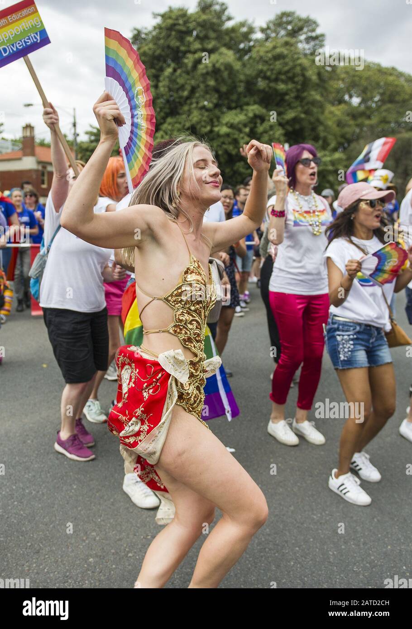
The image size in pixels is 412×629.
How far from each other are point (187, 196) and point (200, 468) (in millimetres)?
996

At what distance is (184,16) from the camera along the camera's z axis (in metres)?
24.6

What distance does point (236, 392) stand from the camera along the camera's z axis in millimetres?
4863

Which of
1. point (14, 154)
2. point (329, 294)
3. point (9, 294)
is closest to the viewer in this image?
point (329, 294)

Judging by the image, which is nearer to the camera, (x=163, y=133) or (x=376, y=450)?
(x=376, y=450)

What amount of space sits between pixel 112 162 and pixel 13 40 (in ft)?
4.32

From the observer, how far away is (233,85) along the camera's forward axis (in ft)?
80.3

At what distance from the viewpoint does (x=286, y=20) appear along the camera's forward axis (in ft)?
99.5

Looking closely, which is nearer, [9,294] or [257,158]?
[257,158]

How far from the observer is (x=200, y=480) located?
5.55ft

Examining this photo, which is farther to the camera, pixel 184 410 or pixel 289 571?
pixel 289 571

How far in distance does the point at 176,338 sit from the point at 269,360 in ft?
13.9

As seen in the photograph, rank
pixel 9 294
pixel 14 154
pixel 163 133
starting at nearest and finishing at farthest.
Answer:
pixel 9 294 → pixel 163 133 → pixel 14 154

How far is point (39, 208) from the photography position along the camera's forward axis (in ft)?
31.4

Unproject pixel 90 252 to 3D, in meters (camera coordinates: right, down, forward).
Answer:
(-0.76, -0.41, 3.23)

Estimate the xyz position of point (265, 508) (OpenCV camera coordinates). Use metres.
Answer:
(0.22, 0.70, 1.78)

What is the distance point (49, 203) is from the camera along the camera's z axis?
3.09 meters

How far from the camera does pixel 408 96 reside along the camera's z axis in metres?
38.8

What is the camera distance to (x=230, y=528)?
175cm

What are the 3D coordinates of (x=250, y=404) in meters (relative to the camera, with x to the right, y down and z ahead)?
(0.41, 0.84, 4.55)

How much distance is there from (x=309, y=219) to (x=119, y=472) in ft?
7.47

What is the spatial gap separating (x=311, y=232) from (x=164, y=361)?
2.33 meters

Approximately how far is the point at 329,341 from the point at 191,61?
935 inches
